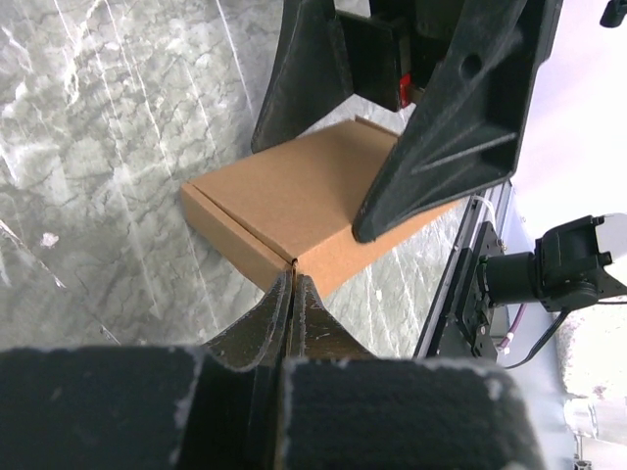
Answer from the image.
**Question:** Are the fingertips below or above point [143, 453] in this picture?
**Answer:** above

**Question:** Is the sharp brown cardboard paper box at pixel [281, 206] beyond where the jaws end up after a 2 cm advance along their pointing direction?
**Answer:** yep

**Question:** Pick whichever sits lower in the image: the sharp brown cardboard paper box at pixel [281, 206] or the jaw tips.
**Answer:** the jaw tips

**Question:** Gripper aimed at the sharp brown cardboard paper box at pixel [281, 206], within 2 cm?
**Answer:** yep

